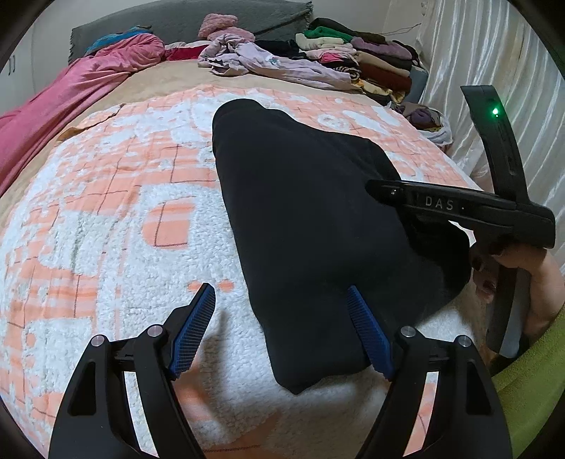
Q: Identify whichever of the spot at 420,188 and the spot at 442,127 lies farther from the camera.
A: The spot at 442,127
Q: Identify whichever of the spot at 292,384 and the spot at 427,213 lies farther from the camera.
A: The spot at 427,213
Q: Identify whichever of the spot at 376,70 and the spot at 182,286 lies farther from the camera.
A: The spot at 376,70
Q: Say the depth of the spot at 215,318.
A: 0.130 m
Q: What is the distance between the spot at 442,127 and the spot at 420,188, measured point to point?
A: 1.568 m
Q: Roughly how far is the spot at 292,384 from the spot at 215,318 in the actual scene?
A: 0.065 m
